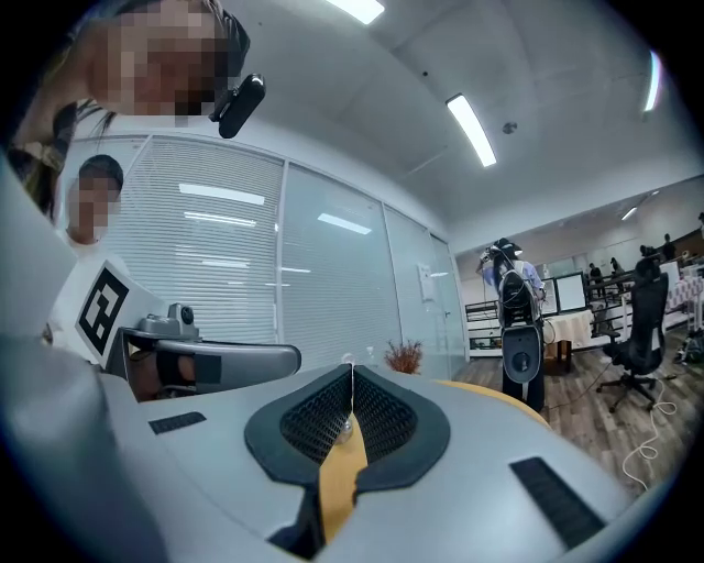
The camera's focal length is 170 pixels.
Prompt: How far back from point 371,247 is point 389,147 along the optical axis, in cm? Digits only.
Response: 64.3

Prompt: Point 228,211 vs point 419,253, which is nearer the lens?
Response: point 228,211

Prompt: Is point 296,421 at less than 10 cm from the camera?
Response: yep

Prompt: I'm wondering how far point 295,245 is from point 296,421. Measure in cm. Digits only.
Response: 105.5

Prompt: How far is point 371,247 from point 419,253, in cm? Digits only.
Response: 90.8

